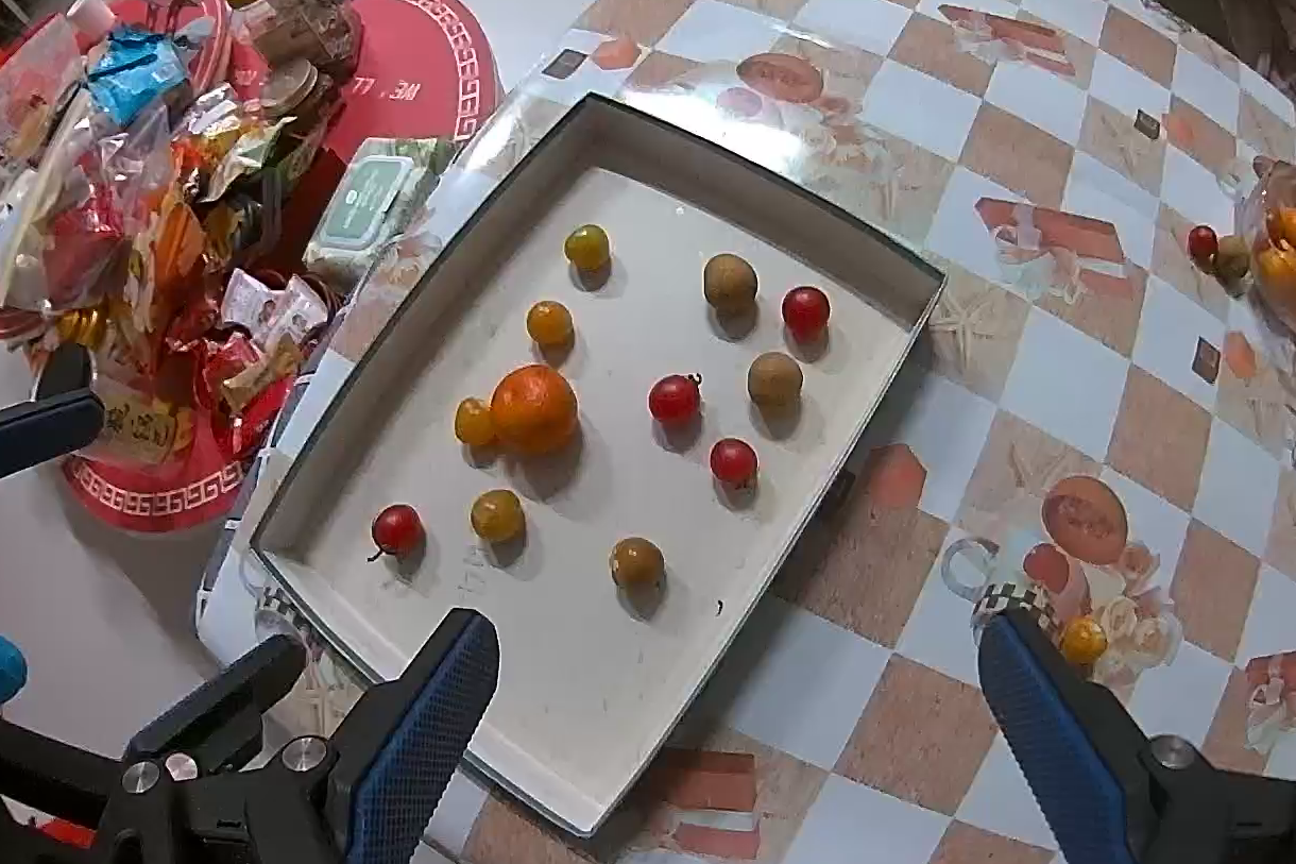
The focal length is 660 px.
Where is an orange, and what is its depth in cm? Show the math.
Position in the image: (530, 402)
Opposite edges: (523, 366), (545, 452)
Size in pixels = √((545 − 523)² + (452 − 366)²) = 89 px
Real size ≈ 3.8 cm
Depth = focal length × real size / size in pixels = 660 × 3.8 / 89 = 28.2 cm
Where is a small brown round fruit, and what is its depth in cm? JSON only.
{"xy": [772, 383], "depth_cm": 28.0}
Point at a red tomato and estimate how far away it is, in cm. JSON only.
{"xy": [802, 306], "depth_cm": 29.0}
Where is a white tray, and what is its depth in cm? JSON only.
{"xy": [595, 680], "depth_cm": 26.6}
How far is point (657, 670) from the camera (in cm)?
26.9
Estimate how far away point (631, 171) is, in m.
0.33
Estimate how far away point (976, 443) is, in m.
0.30
